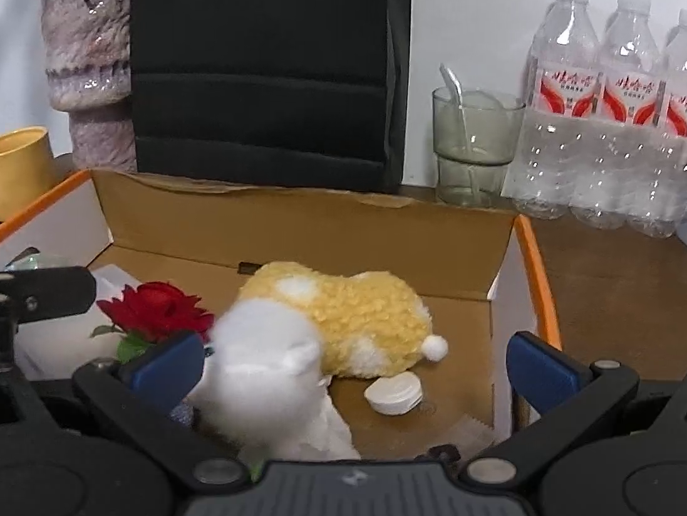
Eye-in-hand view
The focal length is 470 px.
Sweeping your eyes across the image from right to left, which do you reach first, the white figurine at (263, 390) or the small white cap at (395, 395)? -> the small white cap
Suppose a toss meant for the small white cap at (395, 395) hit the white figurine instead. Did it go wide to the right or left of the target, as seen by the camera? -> left
